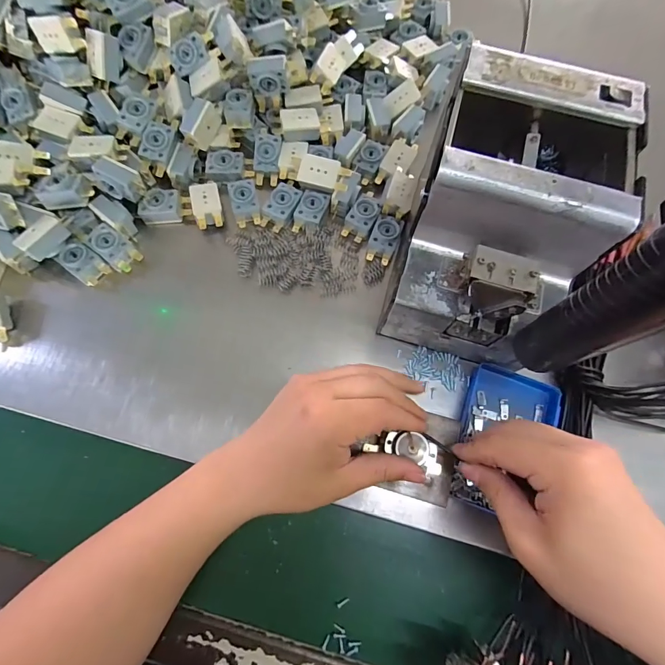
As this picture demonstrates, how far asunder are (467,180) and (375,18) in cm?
34.0

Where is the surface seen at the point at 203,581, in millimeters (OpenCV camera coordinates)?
(-103, 198, 299)

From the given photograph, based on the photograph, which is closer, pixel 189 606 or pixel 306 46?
pixel 189 606

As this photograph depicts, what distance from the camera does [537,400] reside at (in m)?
0.321

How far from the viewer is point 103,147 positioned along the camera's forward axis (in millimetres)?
355

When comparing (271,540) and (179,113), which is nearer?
(271,540)

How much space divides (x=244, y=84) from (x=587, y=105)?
306 millimetres

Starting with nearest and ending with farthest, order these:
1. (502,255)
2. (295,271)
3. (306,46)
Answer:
(502,255) < (295,271) < (306,46)

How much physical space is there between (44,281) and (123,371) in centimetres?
12.3

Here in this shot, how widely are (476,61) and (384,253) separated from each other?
157 mm

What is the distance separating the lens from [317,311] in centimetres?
36.0

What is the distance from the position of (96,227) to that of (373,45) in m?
0.362

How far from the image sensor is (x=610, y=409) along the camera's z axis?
1.018ft

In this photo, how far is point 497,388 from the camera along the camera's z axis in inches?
12.77

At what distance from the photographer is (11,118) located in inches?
14.51

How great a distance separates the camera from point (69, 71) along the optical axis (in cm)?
35.3

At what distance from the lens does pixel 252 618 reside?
29.1cm

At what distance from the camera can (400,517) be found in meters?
0.293

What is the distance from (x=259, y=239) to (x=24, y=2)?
0.295m

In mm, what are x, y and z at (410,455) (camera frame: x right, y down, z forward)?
(53, 84, 257)

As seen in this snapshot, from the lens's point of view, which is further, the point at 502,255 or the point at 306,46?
the point at 306,46

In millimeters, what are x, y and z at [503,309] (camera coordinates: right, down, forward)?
(117, -16, 258)

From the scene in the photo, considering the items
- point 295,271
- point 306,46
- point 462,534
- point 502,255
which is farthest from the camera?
point 306,46
